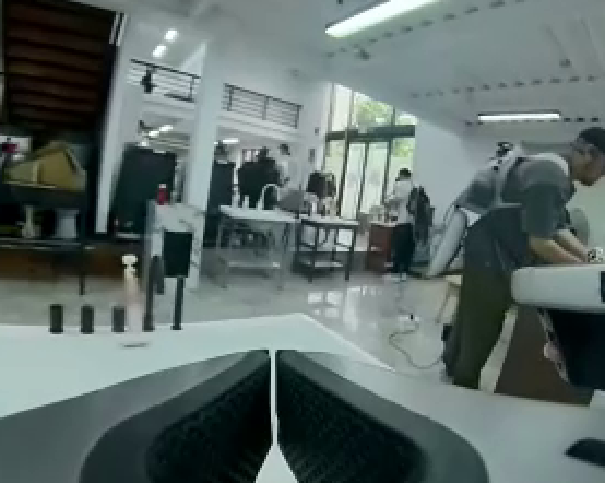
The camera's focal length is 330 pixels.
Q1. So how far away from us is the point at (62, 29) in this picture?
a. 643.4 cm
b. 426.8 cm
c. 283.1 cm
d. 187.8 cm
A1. c

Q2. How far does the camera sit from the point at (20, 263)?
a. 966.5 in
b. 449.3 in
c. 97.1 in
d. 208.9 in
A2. c

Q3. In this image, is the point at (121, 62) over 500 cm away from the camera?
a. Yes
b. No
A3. b

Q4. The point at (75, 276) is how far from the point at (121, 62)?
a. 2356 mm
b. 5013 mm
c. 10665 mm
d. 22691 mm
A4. a

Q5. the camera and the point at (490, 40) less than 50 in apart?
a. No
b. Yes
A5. a

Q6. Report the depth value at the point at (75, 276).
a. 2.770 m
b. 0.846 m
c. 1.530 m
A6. a

